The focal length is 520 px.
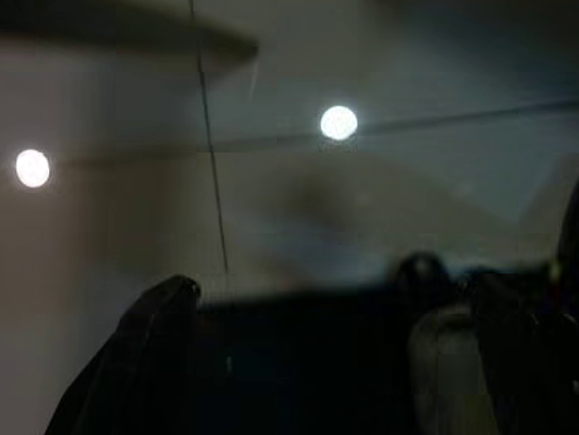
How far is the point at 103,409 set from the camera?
72 mm

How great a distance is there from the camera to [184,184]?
0.680 m

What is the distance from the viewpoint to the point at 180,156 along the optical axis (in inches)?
26.62

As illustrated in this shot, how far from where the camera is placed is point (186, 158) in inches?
26.59

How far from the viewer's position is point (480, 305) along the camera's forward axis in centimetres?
11.0

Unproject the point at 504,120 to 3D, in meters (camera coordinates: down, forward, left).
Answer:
(-0.120, 0.634, -0.265)

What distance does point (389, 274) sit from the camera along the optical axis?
657mm

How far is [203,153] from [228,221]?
95 millimetres

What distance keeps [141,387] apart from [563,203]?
0.659m

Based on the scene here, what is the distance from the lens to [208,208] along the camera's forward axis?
67.8 centimetres

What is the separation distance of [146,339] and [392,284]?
0.597m

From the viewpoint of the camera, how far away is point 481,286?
0.110 metres

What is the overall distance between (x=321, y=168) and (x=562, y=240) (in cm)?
30.9

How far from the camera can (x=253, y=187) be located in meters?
0.669

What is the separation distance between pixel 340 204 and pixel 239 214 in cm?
13.2

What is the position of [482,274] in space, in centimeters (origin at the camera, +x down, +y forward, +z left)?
(1.2, 11.0, -4.1)

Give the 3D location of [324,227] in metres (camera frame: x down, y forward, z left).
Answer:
(0.013, 0.663, -0.044)
